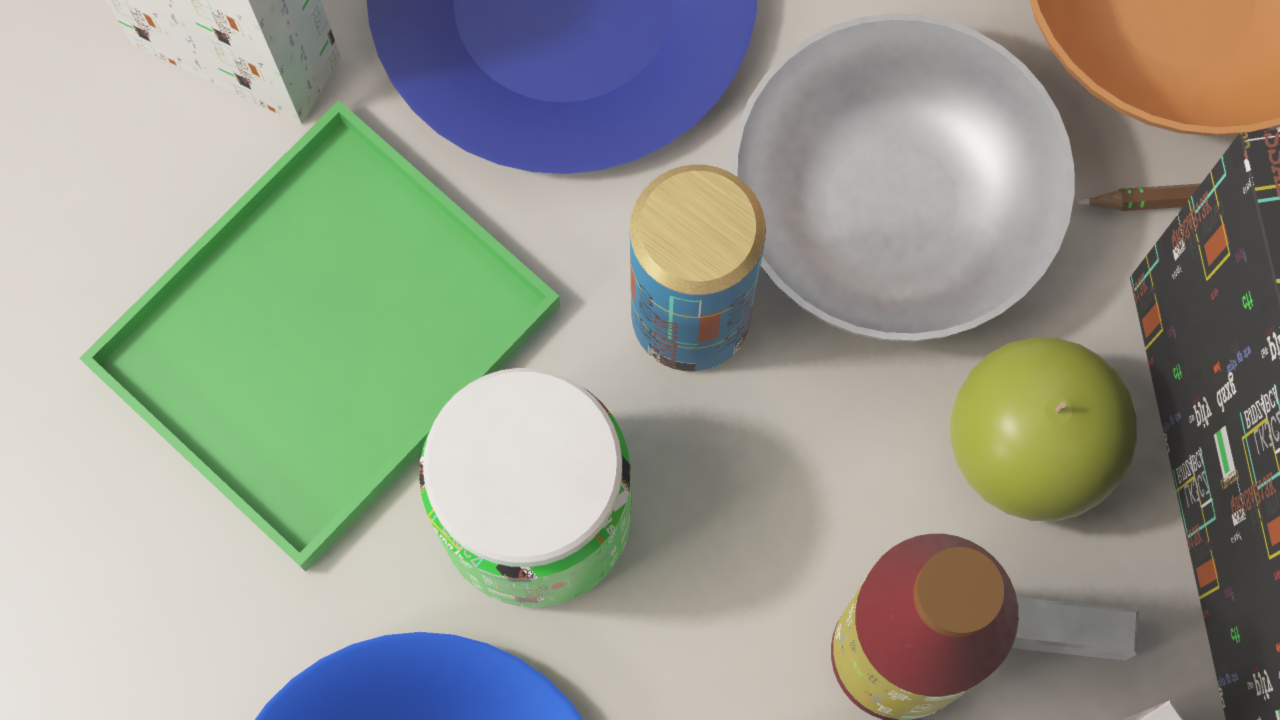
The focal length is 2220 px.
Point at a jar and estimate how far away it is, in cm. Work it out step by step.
Position in the image: (528, 486)
Endpoints: (420, 487), (630, 487)
Size in pixels = 630 - 420 = 210 px
True size ≈ 8.3 cm
Distance from the camera = focal length * true size / size in pixels = 2220 * 8.3 / 210 = 87.7 cm
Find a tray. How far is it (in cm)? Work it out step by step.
Position in the image: (320, 333)
Endpoints: (192, 465), (448, 198)
Size in pixels = sqrt((448 - 192)^2 + (465 - 198)^2) = 370 px
True size ≈ 16.2 cm
Distance from the camera = focal length * true size / size in pixels = 2220 * 16.2 / 370 = 97.2 cm
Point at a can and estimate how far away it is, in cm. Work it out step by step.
Position in the image: (694, 266)
Endpoints: (630, 268), (759, 268)
Size in pixels = 759 - 630 = 129 px
True size ≈ 5.1 cm
Distance from the camera = focal length * true size / size in pixels = 2220 * 5.1 / 129 = 87.8 cm
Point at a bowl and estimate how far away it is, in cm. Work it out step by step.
Position in the image: (905, 176)
Endpoints: (857, 18), (954, 333)
Size in pixels = sqrt((954 - 857)^2 + (333 - 18)^2) = 330 px
True size ≈ 14.6 cm
Distance from the camera = focal length * true size / size in pixels = 2220 * 14.6 / 330 = 98.2 cm
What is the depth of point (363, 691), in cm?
94.0
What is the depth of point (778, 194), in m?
0.994
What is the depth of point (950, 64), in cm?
99.5
